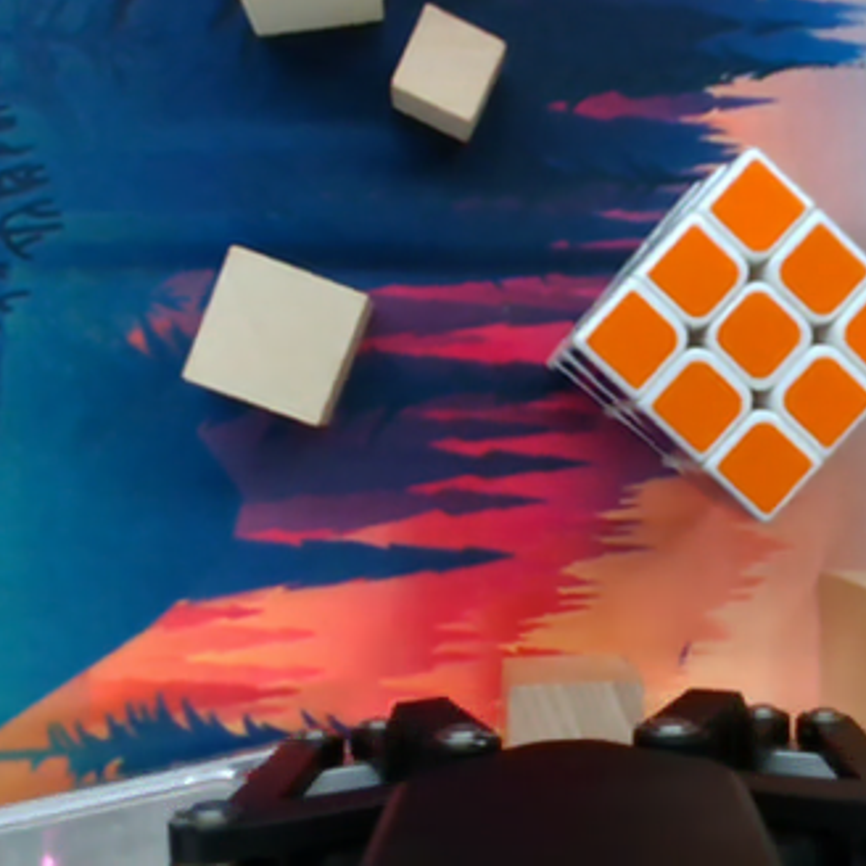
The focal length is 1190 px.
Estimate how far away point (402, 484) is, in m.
0.286
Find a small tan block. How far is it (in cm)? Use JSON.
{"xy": [574, 693], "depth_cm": 26.6}
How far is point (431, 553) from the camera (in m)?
0.287
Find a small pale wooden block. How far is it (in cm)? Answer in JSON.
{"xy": [281, 333], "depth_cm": 25.4}
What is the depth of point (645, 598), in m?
0.294
